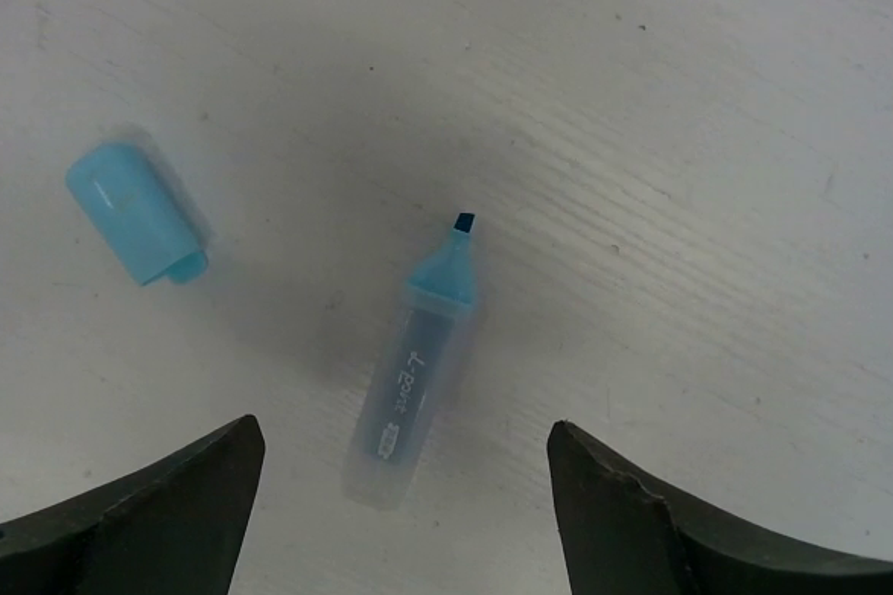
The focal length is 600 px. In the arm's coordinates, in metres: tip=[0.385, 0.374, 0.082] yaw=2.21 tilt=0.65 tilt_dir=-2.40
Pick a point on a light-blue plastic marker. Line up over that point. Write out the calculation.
Light-blue plastic marker: pixel (409, 378)
Where the gripper would land: (420, 386)
Offset right in the image ≈ -0.003 m
Offset up in the image ≈ 0.003 m
Image right, in the arm's axes = (cos(yaw), sin(yaw)) = (cos(2.21), sin(2.21)) = (-0.597, 0.803)
Image up, in the arm's axes = (-sin(yaw), cos(yaw)) = (-0.803, -0.597)
Move = offset right × image right + offset up × image up = -0.003 × (-0.597, 0.803) + 0.003 × (-0.803, -0.597) = (-0.001, -0.004) m
Target = tip + move = (0.385, 0.374) + (-0.001, -0.004) = (0.384, 0.370) m
Distance to move = √((-0.001)² + (-0.004)²) = 0.004 m
Lined up already (within 0.02 m)? 0.004 < 0.02, so yes
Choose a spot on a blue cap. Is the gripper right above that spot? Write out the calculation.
Blue cap: pixel (113, 180)
Where the gripper would land: (420, 386)
Offset right in the image ≈ -0.091 m
Offset up in the image ≈ 0.064 m
Image right, in the arm's axes = (cos(yaw), sin(yaw)) = (cos(2.21), sin(2.21)) = (-0.597, 0.803)
Image up, in the arm's axes = (-sin(yaw), cos(yaw)) = (-0.803, -0.597)
Move = offset right × image right + offset up × image up = -0.091 × (-0.597, 0.803) + 0.064 × (-0.803, -0.597) = (0.003, -0.111) m
Target = tip + move = (0.385, 0.374) + (0.003, -0.111) = (0.388, 0.263) m
Distance to move = √(0.003² + (-0.111)²) = 0.111 m
Lined up (within 0.02 m)? 0.111 ≥ 0.02, so no
